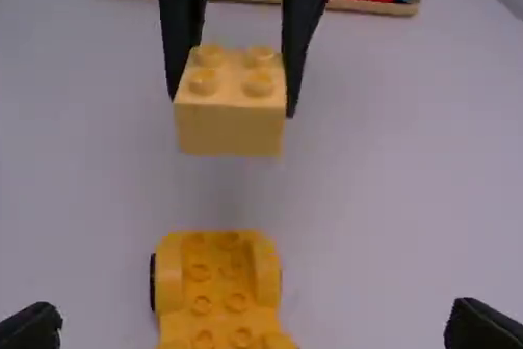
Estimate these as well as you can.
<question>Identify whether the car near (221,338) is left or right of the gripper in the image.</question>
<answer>left</answer>
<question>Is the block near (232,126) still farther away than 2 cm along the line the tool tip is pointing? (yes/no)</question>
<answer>Yes.</answer>
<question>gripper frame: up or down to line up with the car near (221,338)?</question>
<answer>down</answer>
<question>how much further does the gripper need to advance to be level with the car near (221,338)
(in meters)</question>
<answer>0.05</answer>
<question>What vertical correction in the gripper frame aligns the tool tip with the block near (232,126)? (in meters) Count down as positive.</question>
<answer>-0.03</answer>
